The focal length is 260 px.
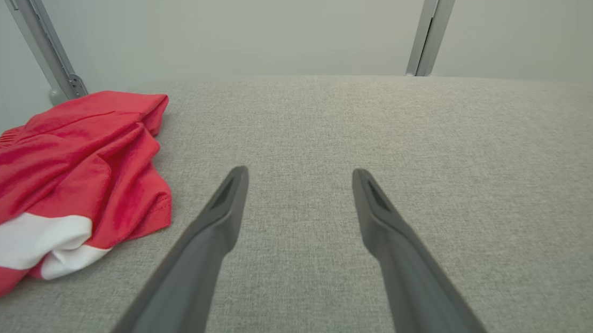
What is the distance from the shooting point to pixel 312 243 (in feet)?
0.560

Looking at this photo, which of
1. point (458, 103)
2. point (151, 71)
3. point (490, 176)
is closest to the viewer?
point (490, 176)

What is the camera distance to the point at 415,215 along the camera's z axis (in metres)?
0.187

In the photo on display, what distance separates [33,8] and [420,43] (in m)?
1.016

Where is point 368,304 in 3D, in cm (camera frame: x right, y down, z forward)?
(4.0, 7.7, 14.5)

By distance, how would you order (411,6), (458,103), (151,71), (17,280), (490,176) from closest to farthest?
(17,280)
(490,176)
(458,103)
(411,6)
(151,71)

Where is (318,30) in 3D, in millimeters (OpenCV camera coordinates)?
(57, -361, 681)

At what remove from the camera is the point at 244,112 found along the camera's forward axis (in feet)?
0.968

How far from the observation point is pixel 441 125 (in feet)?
0.895

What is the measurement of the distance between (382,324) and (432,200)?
0.100m

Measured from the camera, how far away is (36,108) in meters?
0.576

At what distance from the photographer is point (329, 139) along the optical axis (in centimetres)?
25.3

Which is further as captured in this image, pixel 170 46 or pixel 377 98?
pixel 170 46

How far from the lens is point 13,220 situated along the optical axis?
0.502 ft

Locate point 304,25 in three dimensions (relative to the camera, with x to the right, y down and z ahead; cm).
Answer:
(2.1, -36.9, 67.3)

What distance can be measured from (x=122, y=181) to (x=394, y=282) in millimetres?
187

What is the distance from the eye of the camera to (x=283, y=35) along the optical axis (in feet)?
2.254

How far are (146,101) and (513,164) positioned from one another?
34.7 cm

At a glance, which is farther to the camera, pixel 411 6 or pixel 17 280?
pixel 411 6

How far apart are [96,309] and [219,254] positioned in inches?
4.81

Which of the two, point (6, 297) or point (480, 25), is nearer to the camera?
point (6, 297)

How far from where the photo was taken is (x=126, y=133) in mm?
212

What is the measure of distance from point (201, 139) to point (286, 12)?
1.778 ft
